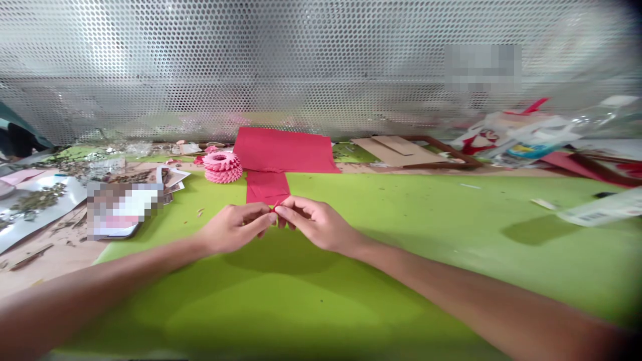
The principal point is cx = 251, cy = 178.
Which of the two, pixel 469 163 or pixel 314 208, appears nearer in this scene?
pixel 314 208

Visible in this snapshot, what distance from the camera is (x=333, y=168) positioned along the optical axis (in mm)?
482

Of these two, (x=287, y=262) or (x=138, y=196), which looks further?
(x=138, y=196)

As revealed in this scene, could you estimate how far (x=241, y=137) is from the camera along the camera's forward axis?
0.536m

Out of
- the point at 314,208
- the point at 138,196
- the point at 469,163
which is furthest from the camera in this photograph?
the point at 469,163

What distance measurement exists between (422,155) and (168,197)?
759mm

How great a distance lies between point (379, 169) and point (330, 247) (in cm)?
42.7

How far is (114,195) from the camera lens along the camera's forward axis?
387 mm

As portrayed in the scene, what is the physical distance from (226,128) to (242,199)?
0.581m

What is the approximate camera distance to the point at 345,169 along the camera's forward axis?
1.588 ft

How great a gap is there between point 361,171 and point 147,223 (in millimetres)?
570

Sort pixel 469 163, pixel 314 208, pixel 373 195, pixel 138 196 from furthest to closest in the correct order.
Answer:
pixel 469 163, pixel 373 195, pixel 138 196, pixel 314 208

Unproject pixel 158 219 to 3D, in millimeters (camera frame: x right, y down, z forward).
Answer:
(-186, 110, 320)

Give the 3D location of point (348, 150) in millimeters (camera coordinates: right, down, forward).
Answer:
(350, -130, 577)

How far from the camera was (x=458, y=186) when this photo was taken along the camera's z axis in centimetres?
41.2

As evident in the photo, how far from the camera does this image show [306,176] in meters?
0.439

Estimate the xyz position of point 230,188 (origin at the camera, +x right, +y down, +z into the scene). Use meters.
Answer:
(-0.054, 0.035, 0.403)

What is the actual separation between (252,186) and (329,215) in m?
0.219

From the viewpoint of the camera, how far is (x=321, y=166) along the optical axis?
1.578 ft

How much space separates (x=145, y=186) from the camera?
0.769 metres

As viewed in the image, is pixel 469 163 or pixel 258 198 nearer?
pixel 258 198

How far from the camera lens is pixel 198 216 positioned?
12.80 inches

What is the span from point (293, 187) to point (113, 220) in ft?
1.256
